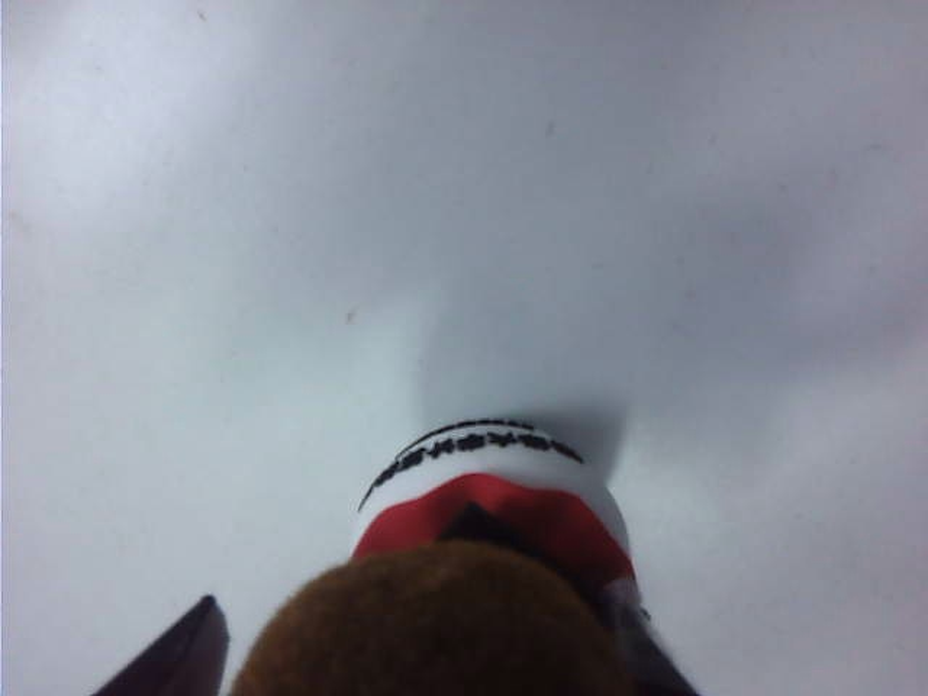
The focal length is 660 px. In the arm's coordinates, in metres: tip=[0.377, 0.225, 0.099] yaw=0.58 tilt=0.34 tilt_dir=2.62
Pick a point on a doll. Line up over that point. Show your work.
Doll: pixel (493, 495)
Where the gripper would land: (439, 537)
Offset right in the image ≈ 0.008 m
Offset up in the image ≈ 0.005 m
Image right, in the arm's axes = (cos(yaw), sin(yaw)) = (cos(0.58), sin(0.58)) = (0.836, 0.548)
Image up, in the arm's axes = (-sin(yaw), cos(yaw)) = (-0.548, 0.836)
Move = offset right * image right + offset up * image up = 0.008 * (0.836, 0.548) + 0.005 * (-0.548, 0.836) = (0.004, 0.009) m
New position = tip + move = (0.377, 0.225) + (0.004, 0.009) = (0.381, 0.234) m
Length of the move = sqrt(0.004^2 + 0.009^2) = 0.010 m
Lined up before the move (within 0.02 m)? 0.010 < 0.02, so yes
